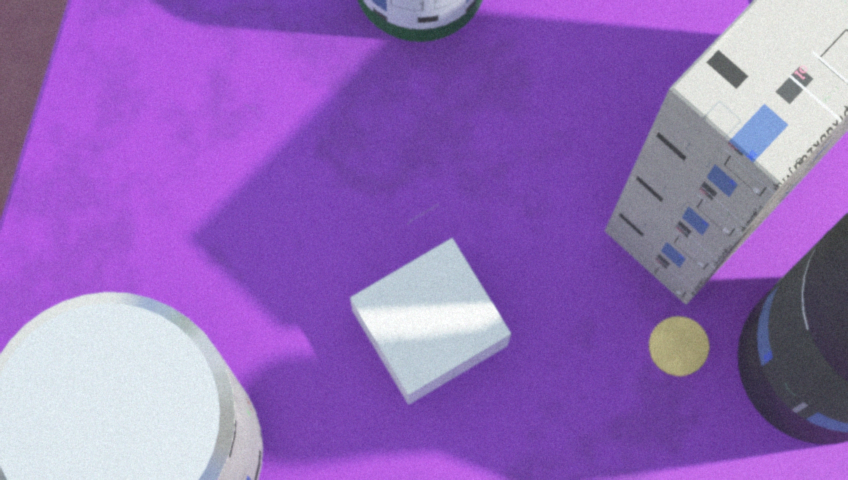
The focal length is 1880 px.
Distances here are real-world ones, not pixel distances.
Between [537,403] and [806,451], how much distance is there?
0.094 metres

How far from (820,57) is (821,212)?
0.181 metres

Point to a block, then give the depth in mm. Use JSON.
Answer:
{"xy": [430, 321], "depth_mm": 635}

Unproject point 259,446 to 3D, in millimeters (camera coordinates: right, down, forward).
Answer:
(-55, 69, 634)

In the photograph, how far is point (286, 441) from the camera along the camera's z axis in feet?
2.140

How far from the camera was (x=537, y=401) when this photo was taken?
2.151 feet

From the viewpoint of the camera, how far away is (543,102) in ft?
2.226

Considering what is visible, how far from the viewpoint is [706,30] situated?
26.94 inches

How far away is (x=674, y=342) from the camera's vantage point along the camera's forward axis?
2.159ft

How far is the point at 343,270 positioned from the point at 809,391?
17.4 centimetres

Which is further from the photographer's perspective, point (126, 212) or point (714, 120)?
point (126, 212)

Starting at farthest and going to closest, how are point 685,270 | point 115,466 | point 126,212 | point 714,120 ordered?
point 126,212 → point 685,270 → point 115,466 → point 714,120

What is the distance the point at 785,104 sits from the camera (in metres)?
0.495

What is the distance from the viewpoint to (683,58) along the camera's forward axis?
2.238 feet

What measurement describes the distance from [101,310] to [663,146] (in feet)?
0.557

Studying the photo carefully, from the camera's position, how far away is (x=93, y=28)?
0.684 m

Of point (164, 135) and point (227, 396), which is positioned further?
point (164, 135)

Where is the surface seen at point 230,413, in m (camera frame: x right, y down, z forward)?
(-0.056, 0.050, 0.547)
